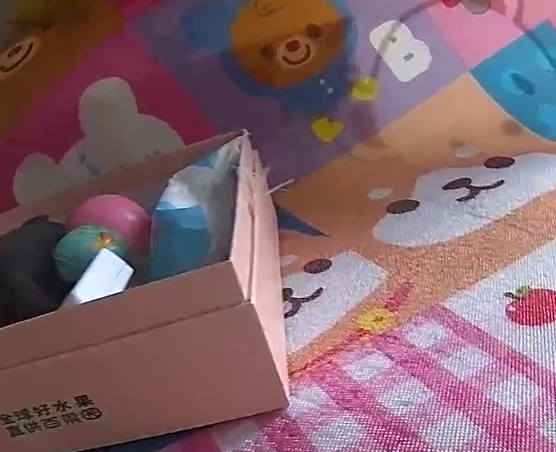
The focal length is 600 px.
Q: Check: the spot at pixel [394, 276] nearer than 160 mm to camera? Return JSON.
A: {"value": false}
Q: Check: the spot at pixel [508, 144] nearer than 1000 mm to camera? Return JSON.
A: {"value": true}
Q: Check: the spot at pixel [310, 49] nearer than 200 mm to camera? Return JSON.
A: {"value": false}
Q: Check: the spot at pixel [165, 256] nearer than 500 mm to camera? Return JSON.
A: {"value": true}
